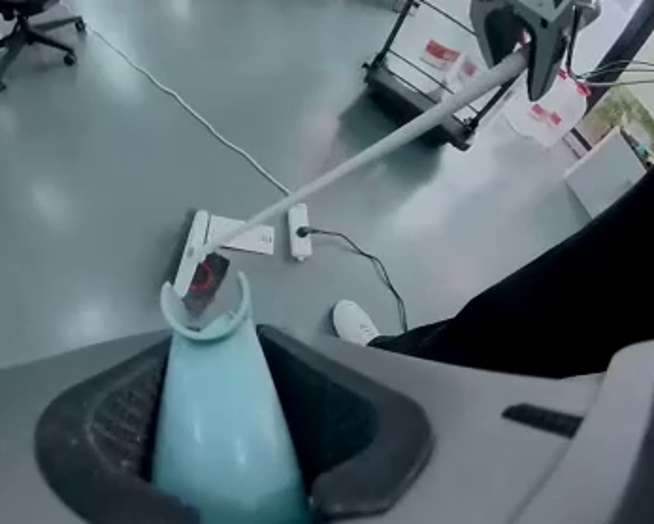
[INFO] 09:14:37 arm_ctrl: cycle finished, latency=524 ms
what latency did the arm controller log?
524 ms
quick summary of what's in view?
Black jaws hold a smooth teal piece with a curved end, while a second gripper holds a long pale pole above a grey floor with a power strip, cords and someone's leg nearby.
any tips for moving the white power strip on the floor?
Lift it by its body, don't pull the cords.
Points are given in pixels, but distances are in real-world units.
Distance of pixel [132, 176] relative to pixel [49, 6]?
1.02 m
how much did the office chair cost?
Can't tell that from a photo.
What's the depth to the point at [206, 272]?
0.73 m
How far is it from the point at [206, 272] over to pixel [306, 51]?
1.45 m
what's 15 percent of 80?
15 percent of 80 is 12.
